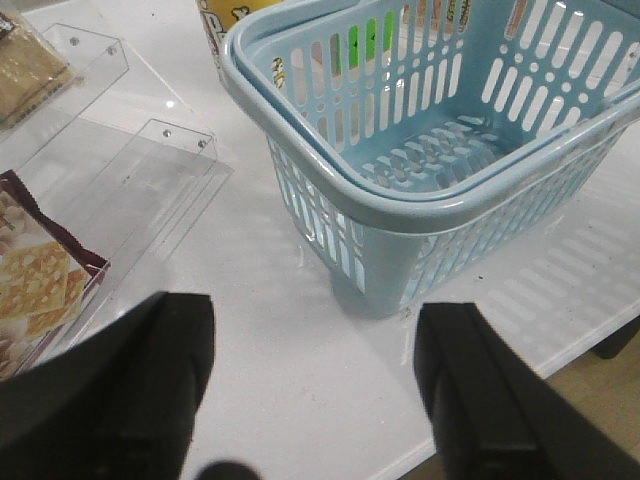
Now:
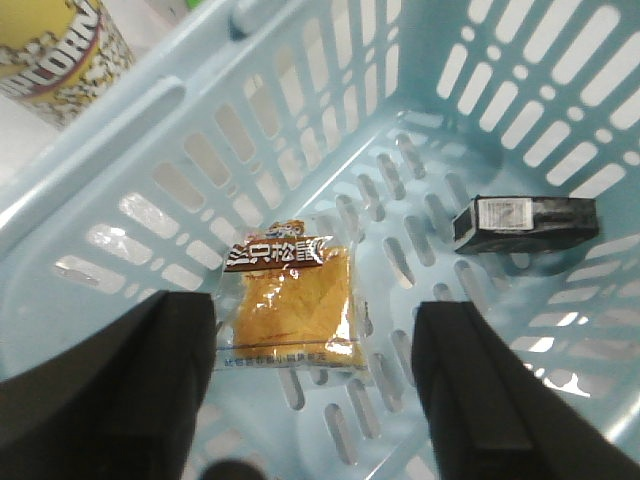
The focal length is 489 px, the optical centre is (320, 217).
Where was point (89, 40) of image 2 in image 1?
hidden
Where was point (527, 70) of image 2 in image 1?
[538, 65]
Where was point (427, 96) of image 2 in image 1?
[474, 102]
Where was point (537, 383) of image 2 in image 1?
on the gripper
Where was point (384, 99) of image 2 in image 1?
[447, 97]
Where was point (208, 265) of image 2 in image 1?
hidden
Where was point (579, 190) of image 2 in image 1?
hidden
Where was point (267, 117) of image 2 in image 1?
[387, 49]
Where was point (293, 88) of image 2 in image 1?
[404, 38]
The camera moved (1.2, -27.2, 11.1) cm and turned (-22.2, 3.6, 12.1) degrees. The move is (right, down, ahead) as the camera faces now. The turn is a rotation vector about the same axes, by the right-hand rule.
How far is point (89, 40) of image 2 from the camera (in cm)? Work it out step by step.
Match in image 1: hidden, so can't triangulate
Depth ≈ 31.9 cm
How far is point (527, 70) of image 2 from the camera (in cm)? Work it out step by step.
Match in image 1: (538, 65)
Lens distortion: small
Without the rotation = (538, 65) rotated by (22.2, -3.6, -12.1) degrees = (485, -230)
Parallax in y = -230 − 70 = -300 px
Pixels from centre = -230 − 217 = -447 px
Depth = (focal length × move down − pixels from centre × move ahead) / parallax = (489 × (-27.2) − (-447) × 11.1) / (-300) = (-13300.8 − (-4961.7)) / (-300) = -8339.1 / (-300) = 27.8 cm
